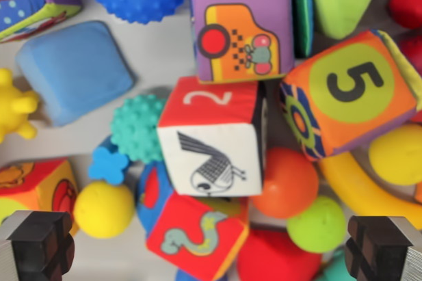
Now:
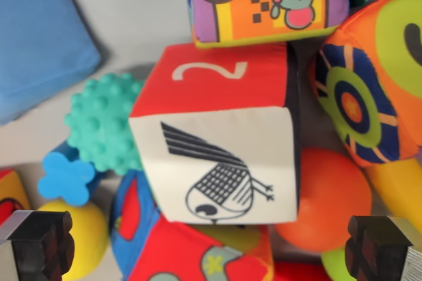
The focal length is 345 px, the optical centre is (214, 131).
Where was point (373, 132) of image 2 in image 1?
[311, 138]
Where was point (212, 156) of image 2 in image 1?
[208, 151]
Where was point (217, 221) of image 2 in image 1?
[211, 194]
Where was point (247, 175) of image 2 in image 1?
[229, 164]
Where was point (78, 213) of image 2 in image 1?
[115, 190]
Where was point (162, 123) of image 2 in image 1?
[178, 131]
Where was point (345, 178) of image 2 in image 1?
[298, 168]
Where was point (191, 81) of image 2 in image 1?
[195, 104]
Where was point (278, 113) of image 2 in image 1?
[247, 127]
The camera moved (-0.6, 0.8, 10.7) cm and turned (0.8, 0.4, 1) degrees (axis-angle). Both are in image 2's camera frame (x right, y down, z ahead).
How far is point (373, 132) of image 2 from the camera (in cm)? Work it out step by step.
Same point in image 1: (311, 138)
Lens distortion: small
With the camera's turn undone = (311, 138) rotated by (-0.8, -0.4, -1) degrees = (309, 141)
Shift in x = 309 - 373 = -64 px
Pixels from centre = 309 - 214 = 95 px
Depth = (focal length × move right - pixels from centre × move ahead) / shift = (345 × (-0.6) - 95 × 10.7) / (-64) = (-207 - 1016.5) / (-64) = -1223.5 / (-64) = 19.1 cm
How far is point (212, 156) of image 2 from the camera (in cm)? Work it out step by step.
Same point in image 1: (208, 151)
Lens distortion: small
With the camera's turn undone = (208, 151) rotated by (-0.8, -0.4, -1) degrees = (206, 156)
Shift in x = 206 - 212 = -6 px, too small to triangulate
Estimated depth ≈ 17.2 cm
